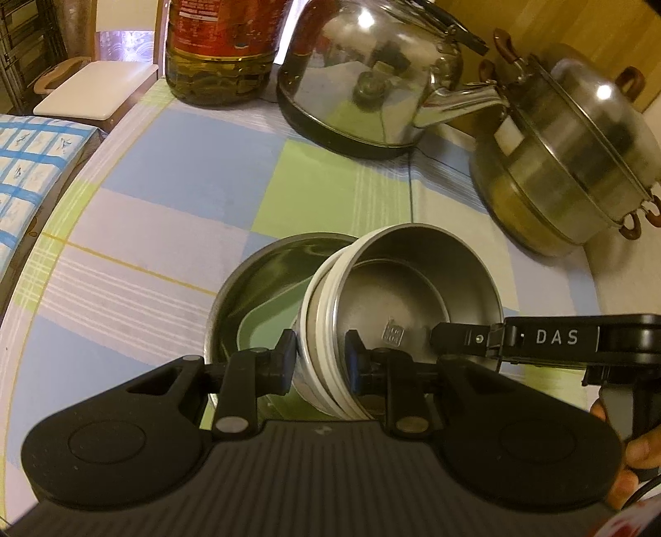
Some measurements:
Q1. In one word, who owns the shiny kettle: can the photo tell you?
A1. Unknown

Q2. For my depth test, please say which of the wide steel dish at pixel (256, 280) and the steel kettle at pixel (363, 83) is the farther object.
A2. The steel kettle sits farther back.

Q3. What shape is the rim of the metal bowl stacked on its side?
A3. Round, like a circle

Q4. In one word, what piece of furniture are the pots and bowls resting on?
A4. Table

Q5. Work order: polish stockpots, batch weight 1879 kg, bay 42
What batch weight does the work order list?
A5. 1879 kg

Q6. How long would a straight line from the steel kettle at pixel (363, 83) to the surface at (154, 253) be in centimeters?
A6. Roughly 28.4 cm.

